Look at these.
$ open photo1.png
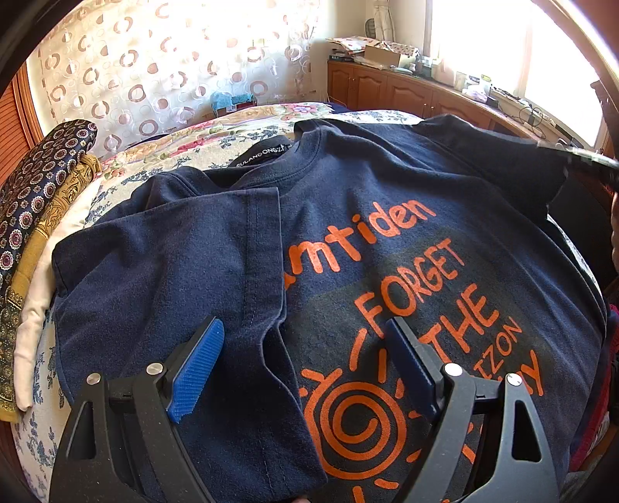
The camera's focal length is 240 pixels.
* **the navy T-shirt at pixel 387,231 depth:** 143 millimetres.
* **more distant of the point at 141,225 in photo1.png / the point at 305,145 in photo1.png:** The point at 305,145 in photo1.png.
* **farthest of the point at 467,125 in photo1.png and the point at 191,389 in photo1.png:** The point at 467,125 in photo1.png.
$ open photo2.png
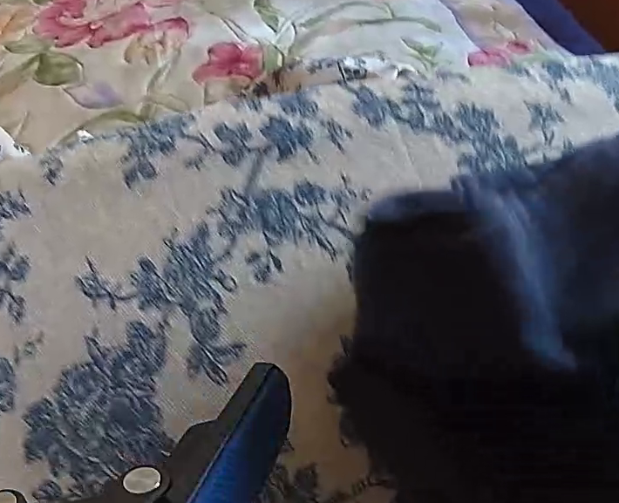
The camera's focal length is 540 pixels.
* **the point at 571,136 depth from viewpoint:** 214 millimetres.
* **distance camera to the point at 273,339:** 153 millimetres.
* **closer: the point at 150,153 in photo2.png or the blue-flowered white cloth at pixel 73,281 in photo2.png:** The blue-flowered white cloth at pixel 73,281 in photo2.png.
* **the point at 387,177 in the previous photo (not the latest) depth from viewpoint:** 176 millimetres.
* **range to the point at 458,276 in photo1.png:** 126 millimetres.
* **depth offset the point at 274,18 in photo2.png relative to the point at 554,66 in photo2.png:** 494 millimetres.
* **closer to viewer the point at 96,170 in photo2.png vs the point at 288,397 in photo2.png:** The point at 288,397 in photo2.png.
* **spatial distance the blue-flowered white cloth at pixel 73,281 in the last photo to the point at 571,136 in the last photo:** 207 millimetres.
